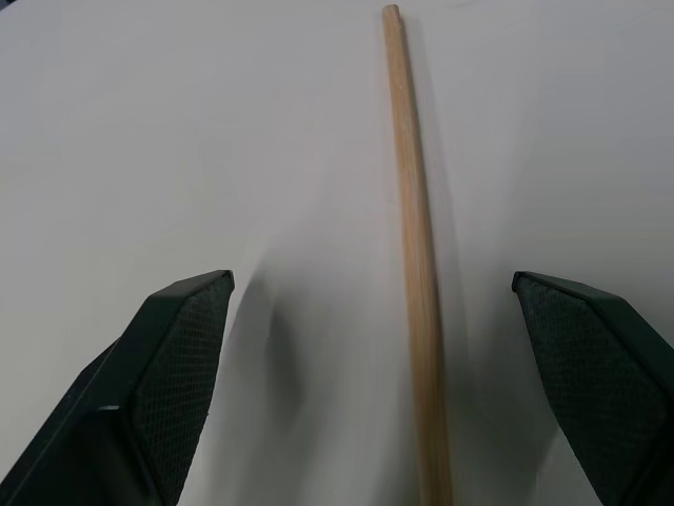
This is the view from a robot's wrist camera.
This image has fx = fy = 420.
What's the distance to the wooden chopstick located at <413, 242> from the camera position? 0.109 meters
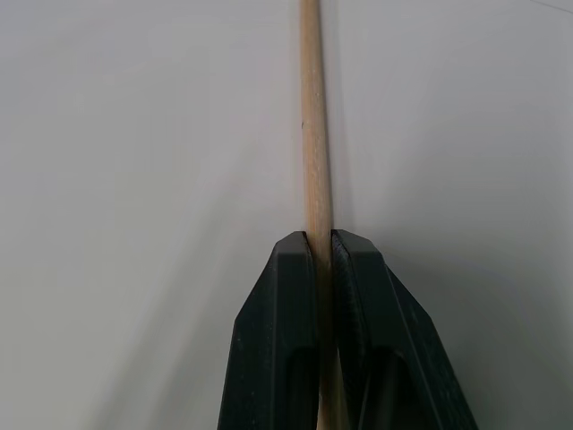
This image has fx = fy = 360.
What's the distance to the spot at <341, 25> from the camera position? 0.135 meters
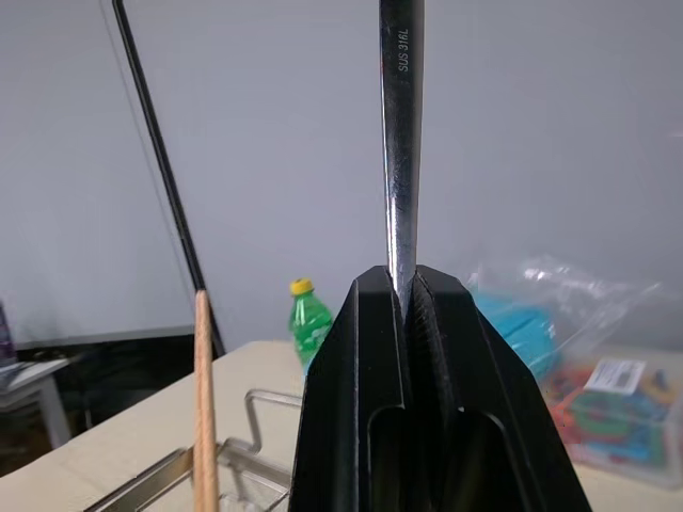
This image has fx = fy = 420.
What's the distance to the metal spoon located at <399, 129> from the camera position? 0.090 meters
